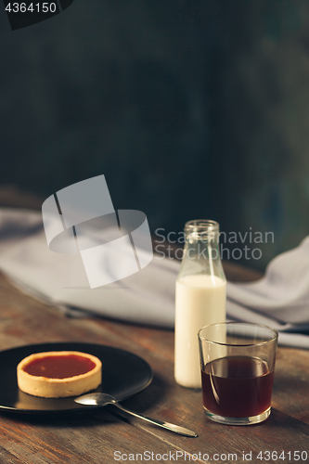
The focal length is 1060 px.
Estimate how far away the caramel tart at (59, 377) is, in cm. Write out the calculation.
Opposite edges: (16, 374), (101, 374)
True span across the line of sight: about 9.3 cm
Span in pixels = 101 - 16 = 85 px
Distance from the camera = focal length * true span / span in pixels = 1060 * 9.3 / 85 = 116.0 cm
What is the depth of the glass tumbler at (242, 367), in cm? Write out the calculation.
Opposite edges: (238, 322), (238, 425)
True span across the line of sight: about 10.7 cm
Span in pixels = 425 - 322 = 103 px
Distance from the camera = focal length * true span / span in pixels = 1060 * 10.7 / 103 = 110.1 cm
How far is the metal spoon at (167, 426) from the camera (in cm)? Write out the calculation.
Opposite edges: (77, 397), (195, 433)
True span across the line of sight: about 13.0 cm
Span in pixels = sqrt((195 - 77)^2 + (433 - 397)^2) = 123 px
Distance from the camera = focal length * true span / span in pixels = 1060 * 13.0 / 123 = 112.0 cm
